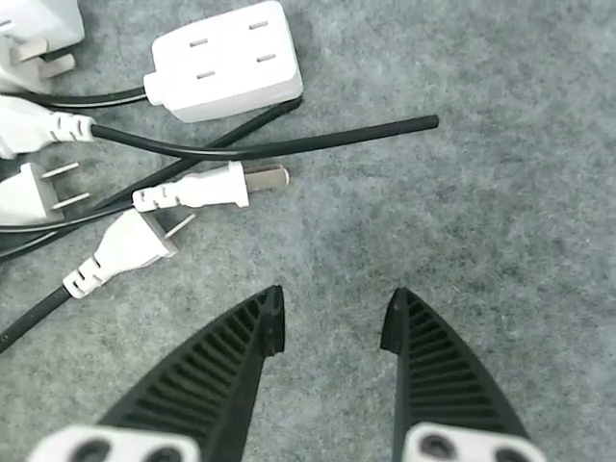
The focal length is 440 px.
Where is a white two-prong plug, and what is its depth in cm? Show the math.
Pixel: (136, 241)
Edges: (115, 220), (137, 267)
Size in pixels = √((137 - 115)² + (267 - 220)²) = 52 px
Actual size ≈ 1.9 cm
Distance = focal length · actual size / size in pixels = 440 · 1.9 / 52 = 16.1 cm
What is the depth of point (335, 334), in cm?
16.2
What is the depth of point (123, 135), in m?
0.158
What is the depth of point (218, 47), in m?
0.151
